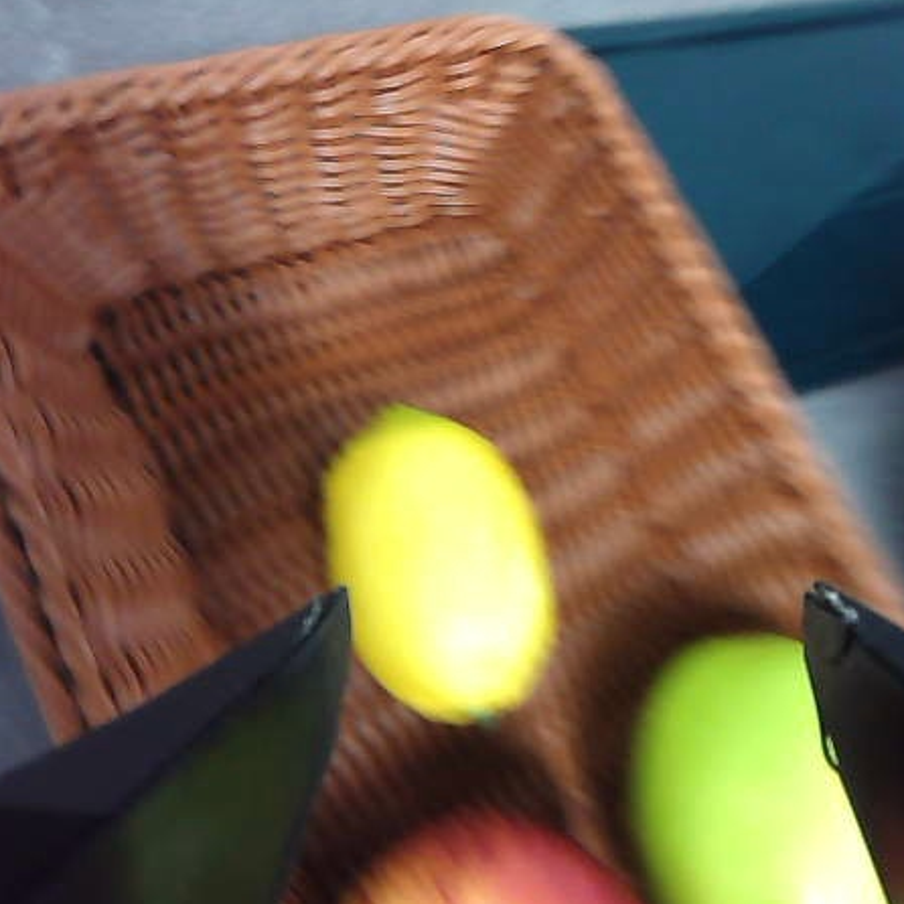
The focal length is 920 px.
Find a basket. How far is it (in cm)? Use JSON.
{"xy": [586, 329], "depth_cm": 30.1}
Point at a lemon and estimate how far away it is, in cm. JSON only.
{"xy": [440, 562], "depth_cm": 22.1}
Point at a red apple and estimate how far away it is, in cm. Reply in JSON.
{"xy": [487, 872], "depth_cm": 19.0}
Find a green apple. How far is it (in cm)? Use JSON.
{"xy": [736, 785], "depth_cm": 20.9}
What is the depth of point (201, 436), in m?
0.267
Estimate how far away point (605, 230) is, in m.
0.288
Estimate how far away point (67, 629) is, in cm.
19.5
